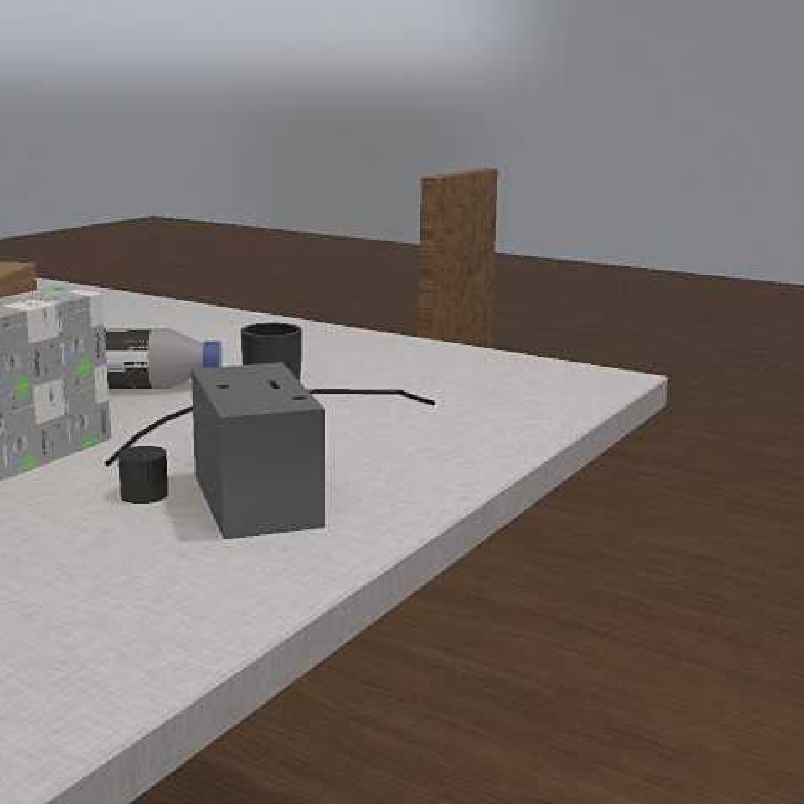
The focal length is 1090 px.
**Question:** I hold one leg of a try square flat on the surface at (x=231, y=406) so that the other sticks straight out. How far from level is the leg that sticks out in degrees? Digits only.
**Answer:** 90

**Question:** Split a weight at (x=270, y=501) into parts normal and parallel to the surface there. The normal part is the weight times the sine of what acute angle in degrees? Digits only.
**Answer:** 0

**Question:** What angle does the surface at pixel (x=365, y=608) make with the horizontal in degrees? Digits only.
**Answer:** 90

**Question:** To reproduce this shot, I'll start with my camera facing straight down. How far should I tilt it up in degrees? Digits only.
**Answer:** 73

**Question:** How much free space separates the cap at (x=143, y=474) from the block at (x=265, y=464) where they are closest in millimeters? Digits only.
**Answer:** 21

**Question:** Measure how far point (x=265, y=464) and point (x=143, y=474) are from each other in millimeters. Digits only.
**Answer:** 96

